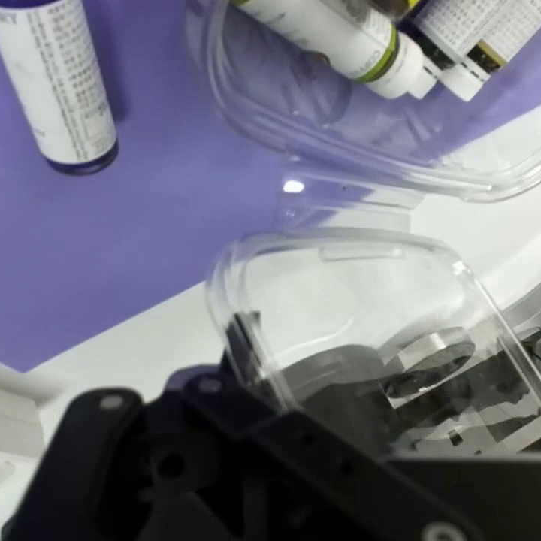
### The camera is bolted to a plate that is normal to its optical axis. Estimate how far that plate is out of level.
58°

